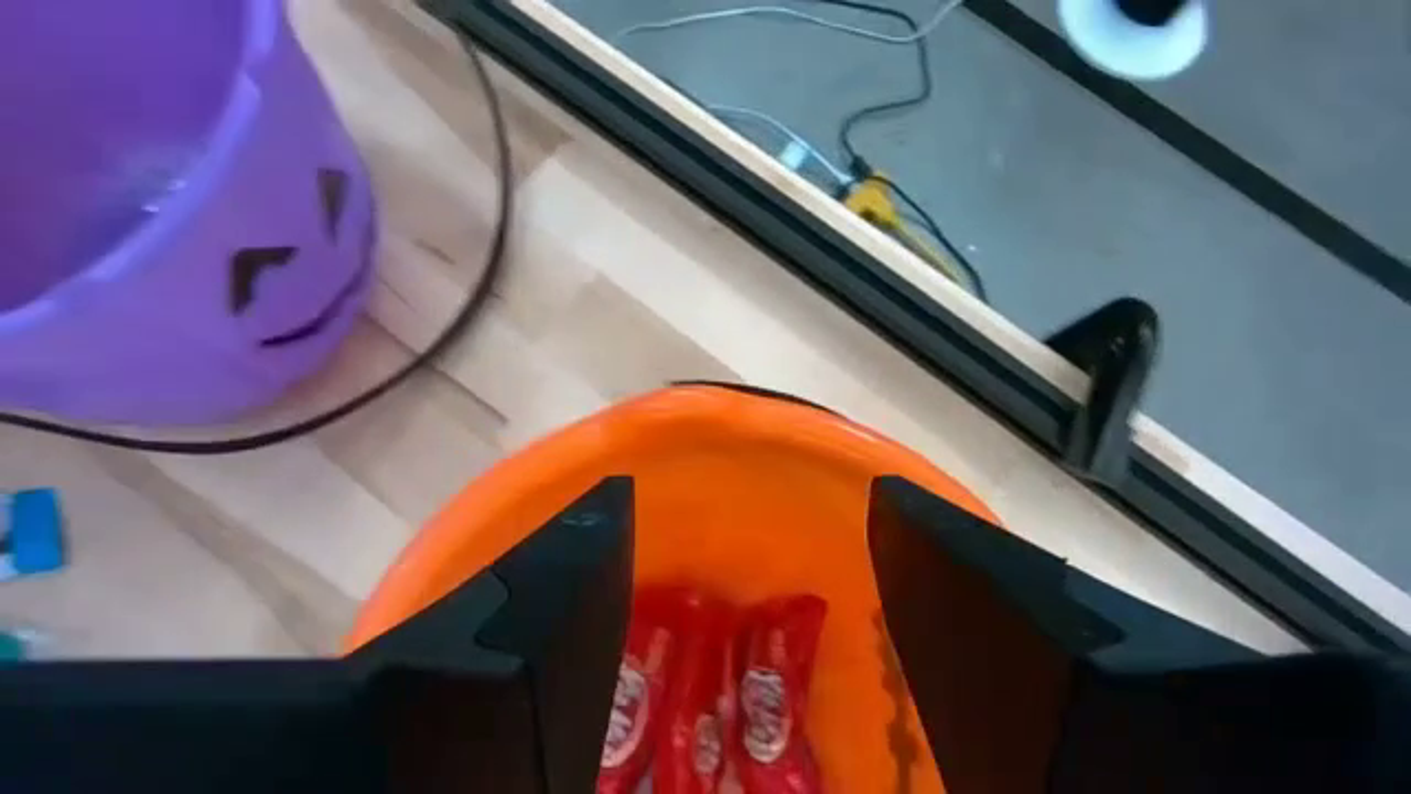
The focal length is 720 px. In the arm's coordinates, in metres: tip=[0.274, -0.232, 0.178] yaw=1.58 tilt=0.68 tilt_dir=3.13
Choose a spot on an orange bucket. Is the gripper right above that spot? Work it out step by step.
Orange bucket: at (728, 477)
Spot straight below the gripper: (724, 579)
Gap right in the picture ≈ -0.003 m
Gap up in the picture ≈ 0.021 m
Picture right, in the arm's axes = (cos(yaw), sin(yaw)) = (cos(1.58), sin(1.58)) = (-0.009, 1.000)
Picture up, in the arm's axes = (-sin(yaw), cos(yaw)) = (-1.000, -0.009)
Move = gap right × picture right + gap up × picture up = -0.003 × (-0.009, 1.000) + 0.021 × (-1.000, -0.009) = (-0.021, -0.003) m
New position = tip + move = (0.274, -0.232) + (-0.021, -0.003) = (0.253, -0.235) m
Length of the move = √((-0.021)² + (-0.003)²) = 0.021 m
Lined up (within 0.02 m)? 0.021 ≥ 0.02, so no
